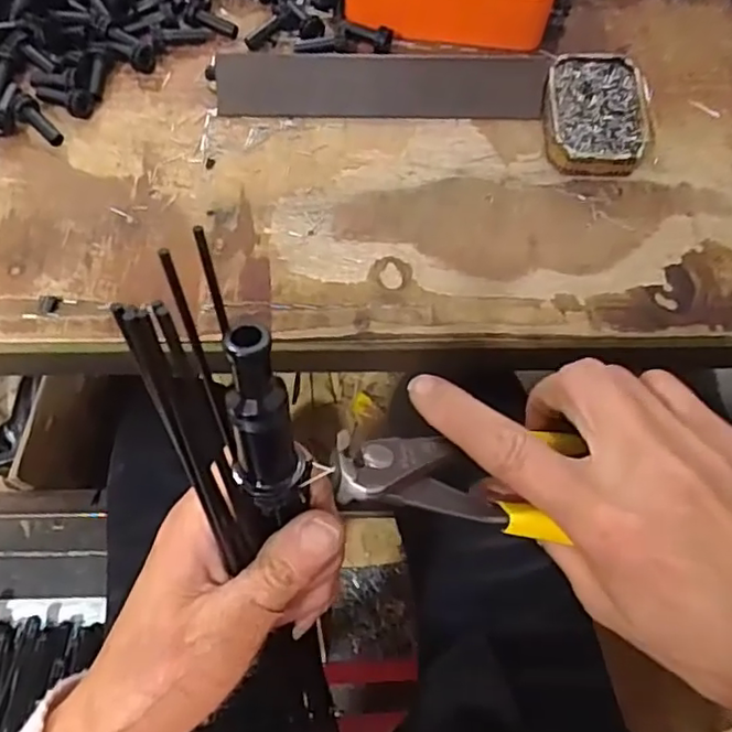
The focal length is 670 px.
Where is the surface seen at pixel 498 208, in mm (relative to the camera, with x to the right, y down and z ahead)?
(85, -100, 426)

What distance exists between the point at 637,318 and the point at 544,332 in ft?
0.184

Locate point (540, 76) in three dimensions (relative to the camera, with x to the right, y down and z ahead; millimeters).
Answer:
(117, -194, 447)

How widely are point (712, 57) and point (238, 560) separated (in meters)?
0.471

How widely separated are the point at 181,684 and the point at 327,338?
0.691 ft

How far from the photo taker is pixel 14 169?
0.432m

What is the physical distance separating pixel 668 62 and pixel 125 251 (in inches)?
15.55

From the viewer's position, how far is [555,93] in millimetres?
433

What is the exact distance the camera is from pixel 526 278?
40.8 cm

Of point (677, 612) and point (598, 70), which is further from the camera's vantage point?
point (598, 70)

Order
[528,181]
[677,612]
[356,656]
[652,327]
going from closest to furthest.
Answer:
[677,612], [652,327], [528,181], [356,656]

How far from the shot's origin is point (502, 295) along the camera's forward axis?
400mm

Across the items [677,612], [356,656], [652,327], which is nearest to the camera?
[677,612]

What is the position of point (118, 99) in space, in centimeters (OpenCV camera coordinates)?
(-16.8, -18.1, 45.4)

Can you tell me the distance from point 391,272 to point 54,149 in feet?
0.785

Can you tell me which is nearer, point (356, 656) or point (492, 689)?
point (492, 689)

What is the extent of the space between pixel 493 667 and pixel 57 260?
0.354 metres

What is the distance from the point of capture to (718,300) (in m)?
0.395

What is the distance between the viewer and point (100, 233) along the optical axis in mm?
413

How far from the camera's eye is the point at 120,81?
0.459m

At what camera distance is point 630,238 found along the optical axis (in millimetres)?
416

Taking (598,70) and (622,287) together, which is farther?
(598,70)

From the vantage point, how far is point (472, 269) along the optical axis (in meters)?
0.409
